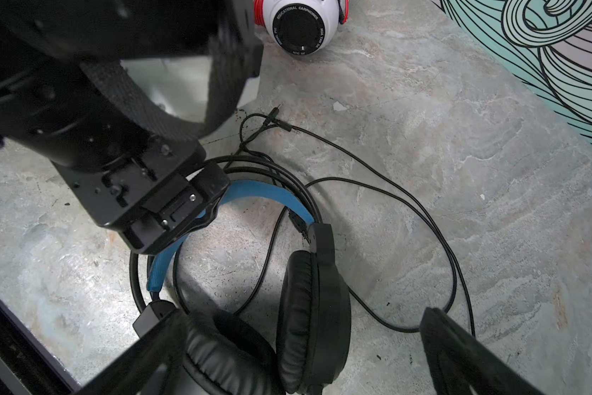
During a right-to-left gripper sweep in the camera's view, is the black headphones near (234, 366) reached before or after the gripper's present spot?
Answer: after
Scanning upward from the bottom edge of the image, which of the small white round-cupped headphones near (300, 4) or the black headphones near (234, 366) do you hit last?
Answer: the small white round-cupped headphones
In image coordinates where y increases downward, which object has the smaller y value: the black headphones near (234, 366) or the small white round-cupped headphones near (300, 4)?
Answer: the small white round-cupped headphones
Judging by the camera image, is 'the gripper is not to the right of the black headphones near (234, 366)' false or true?
Answer: false
If a second camera were placed far out along the first camera's view direction, facing back at it, which object would it see as more distant, the black headphones near (234, 366) or the small white round-cupped headphones near (300, 4)?
Answer: the black headphones
